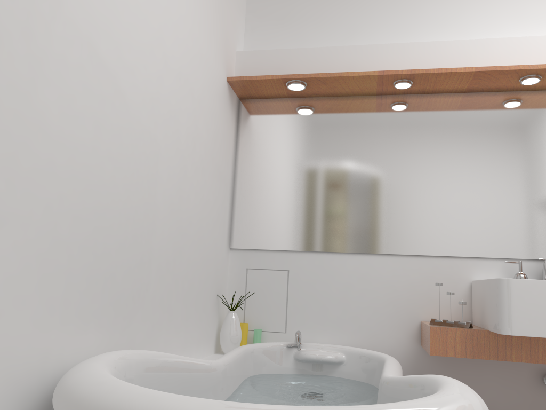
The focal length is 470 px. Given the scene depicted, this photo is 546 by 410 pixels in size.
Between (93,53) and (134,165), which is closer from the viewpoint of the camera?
(93,53)

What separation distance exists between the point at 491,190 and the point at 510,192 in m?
0.09

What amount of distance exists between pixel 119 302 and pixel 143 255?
203mm

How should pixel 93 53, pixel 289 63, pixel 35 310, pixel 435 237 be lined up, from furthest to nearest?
pixel 289 63, pixel 435 237, pixel 93 53, pixel 35 310

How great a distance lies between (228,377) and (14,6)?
1.36m

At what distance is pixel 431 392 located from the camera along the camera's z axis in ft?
3.81

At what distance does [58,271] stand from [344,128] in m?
1.84

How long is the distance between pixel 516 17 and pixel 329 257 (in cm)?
166

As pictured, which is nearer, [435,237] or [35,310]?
[35,310]

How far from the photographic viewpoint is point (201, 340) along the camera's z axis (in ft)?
7.35

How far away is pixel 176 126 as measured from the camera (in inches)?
75.3

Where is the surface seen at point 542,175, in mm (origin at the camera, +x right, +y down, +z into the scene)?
(1369, -148, 2407)

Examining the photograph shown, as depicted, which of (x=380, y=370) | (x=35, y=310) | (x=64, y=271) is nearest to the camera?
(x=35, y=310)

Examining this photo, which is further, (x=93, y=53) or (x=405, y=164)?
(x=405, y=164)

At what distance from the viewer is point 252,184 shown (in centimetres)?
270

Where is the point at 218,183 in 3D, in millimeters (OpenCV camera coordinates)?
(-283, -112, 2446)

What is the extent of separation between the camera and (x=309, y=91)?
104 inches

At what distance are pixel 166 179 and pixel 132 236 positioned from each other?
33 cm

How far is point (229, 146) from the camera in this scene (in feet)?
8.59

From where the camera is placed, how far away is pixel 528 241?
7.76ft

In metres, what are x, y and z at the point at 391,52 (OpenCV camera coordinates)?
(0.64, -0.82, 2.54)

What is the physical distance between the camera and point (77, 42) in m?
1.26

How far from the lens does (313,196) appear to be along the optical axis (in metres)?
2.62
